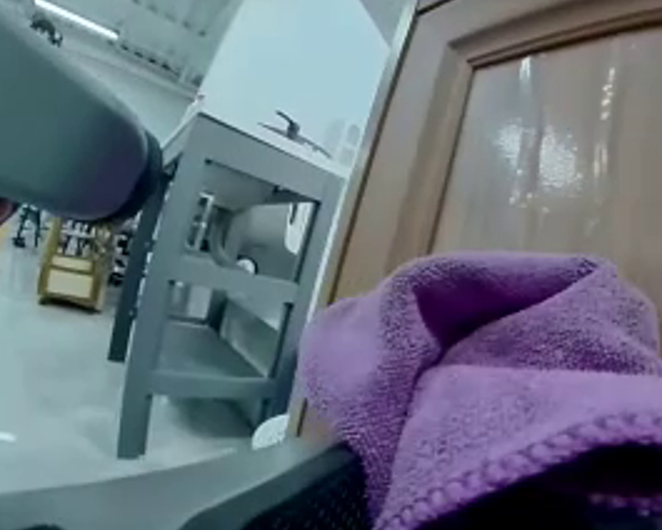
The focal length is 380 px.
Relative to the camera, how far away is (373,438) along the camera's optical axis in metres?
0.085

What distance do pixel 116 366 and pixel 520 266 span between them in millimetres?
1498

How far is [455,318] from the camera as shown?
95mm

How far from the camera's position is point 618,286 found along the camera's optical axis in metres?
0.078

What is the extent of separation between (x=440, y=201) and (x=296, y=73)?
3.775 meters

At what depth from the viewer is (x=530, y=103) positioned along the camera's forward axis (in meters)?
0.127

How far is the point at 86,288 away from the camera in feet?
5.897

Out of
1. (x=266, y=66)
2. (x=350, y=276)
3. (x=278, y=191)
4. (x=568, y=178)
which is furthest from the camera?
(x=266, y=66)

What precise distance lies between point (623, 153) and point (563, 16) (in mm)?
70

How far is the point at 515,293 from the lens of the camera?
9.0cm

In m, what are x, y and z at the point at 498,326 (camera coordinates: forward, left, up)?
(0.088, -0.042, -0.016)

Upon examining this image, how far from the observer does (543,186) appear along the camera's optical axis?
117 mm

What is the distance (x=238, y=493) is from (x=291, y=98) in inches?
149.28

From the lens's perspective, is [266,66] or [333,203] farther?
[266,66]

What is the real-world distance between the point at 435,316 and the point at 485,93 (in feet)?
0.368

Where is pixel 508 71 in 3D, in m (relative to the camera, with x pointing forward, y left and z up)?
(0.140, -0.075, 0.086)

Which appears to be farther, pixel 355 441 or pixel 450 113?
pixel 450 113

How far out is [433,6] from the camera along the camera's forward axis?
189 millimetres

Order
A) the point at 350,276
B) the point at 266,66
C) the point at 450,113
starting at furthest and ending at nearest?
1. the point at 266,66
2. the point at 350,276
3. the point at 450,113

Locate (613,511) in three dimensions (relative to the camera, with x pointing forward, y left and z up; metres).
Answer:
(0.055, -0.053, -0.052)

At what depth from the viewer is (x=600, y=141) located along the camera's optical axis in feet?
0.328

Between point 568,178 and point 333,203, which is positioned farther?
point 333,203
